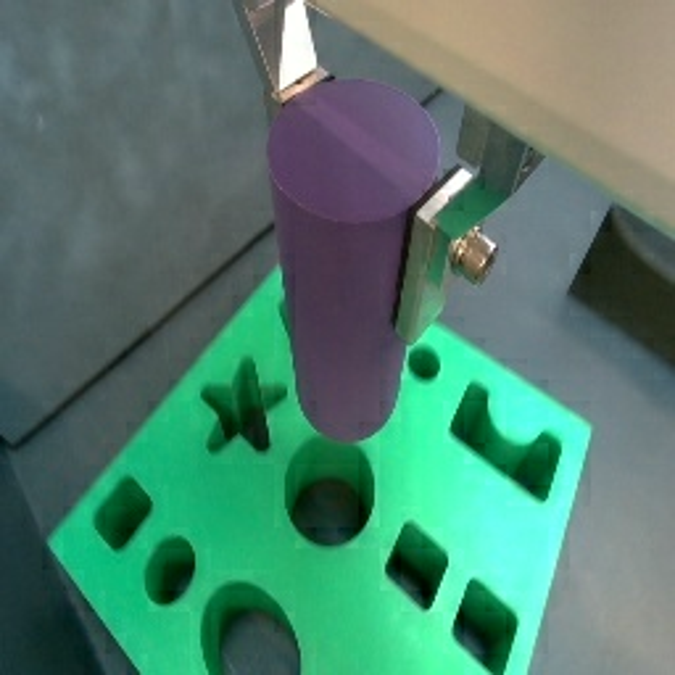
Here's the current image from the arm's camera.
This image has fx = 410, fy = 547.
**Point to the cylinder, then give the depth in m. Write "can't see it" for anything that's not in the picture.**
352,251, 0.113 metres

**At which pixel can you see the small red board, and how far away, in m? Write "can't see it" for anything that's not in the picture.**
can't see it

